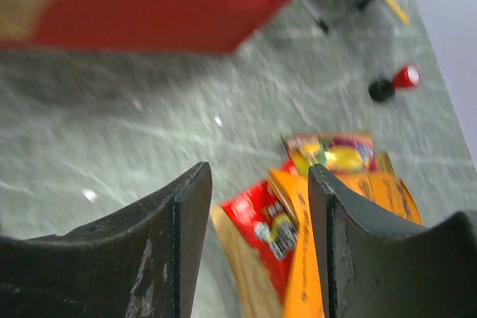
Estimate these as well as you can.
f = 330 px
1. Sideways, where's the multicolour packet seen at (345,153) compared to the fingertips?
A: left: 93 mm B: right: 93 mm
B
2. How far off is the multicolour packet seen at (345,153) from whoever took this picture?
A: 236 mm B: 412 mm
B
